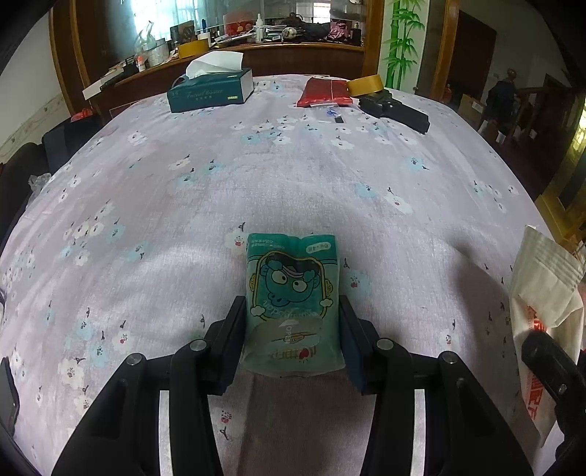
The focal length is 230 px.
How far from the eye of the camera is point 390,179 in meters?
0.20

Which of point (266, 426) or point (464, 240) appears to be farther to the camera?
point (464, 240)

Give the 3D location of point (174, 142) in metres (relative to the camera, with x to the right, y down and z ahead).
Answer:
(-0.158, -0.135, 0.252)

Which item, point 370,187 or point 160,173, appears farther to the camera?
point 160,173

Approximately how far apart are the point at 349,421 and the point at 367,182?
18.5 cm

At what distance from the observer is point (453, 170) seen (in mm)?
213

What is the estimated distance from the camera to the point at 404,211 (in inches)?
6.70

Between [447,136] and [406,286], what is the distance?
0.30 meters

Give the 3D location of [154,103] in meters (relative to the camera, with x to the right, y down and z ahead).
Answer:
(-0.338, -0.346, 0.400)

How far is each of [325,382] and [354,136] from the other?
0.835ft

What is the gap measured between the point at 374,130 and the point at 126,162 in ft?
1.12

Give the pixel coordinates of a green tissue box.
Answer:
(211, 92)

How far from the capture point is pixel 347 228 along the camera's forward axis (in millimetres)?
160

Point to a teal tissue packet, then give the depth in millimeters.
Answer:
[293,293], 108 millimeters

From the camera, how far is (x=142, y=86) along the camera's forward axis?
0.56 meters

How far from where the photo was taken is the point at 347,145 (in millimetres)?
231

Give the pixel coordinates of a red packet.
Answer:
[324,92]

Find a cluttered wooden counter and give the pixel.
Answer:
(256, 48)

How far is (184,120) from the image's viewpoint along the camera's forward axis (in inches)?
11.70

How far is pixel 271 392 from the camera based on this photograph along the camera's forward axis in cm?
9.9

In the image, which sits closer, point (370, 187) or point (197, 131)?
point (370, 187)

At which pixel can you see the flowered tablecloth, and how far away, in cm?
[256,176], 19.8 cm
